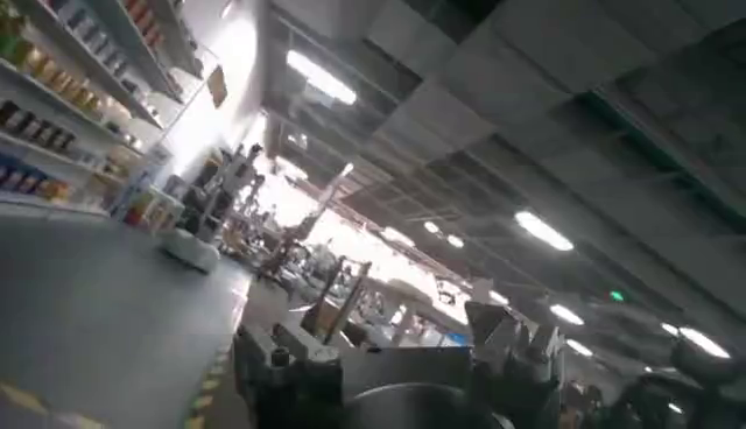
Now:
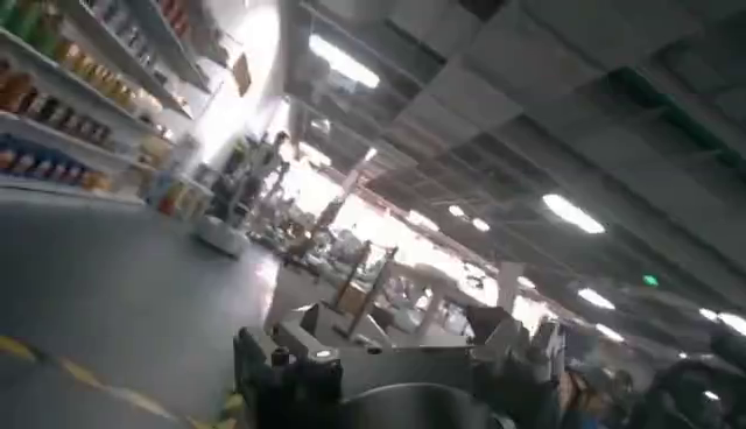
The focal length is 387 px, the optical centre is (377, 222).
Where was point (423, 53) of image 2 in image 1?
[399, 71]
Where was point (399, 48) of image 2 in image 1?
[376, 66]
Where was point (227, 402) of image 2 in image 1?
[188, 425]
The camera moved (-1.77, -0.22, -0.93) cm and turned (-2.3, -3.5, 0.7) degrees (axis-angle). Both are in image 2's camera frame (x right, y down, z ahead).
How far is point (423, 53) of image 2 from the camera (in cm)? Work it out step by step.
Same point in image 1: (399, 71)
Lens distortion: small
Without the rotation = (399, 71) rotated by (2.3, 3.5, -0.7) degrees = (421, 52)
Shift in x = 421 - 423 = -2 px, too small to triangulate
Estimated depth ≈ 535.2 cm
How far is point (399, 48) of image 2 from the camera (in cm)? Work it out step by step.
Same point in image 1: (376, 66)
Lens distortion: small
Without the rotation = (376, 66) rotated by (2.3, 3.5, -0.7) degrees = (398, 47)
Shift in x = 398 - 399 = -1 px, too small to triangulate
Estimated depth ≈ 535.9 cm
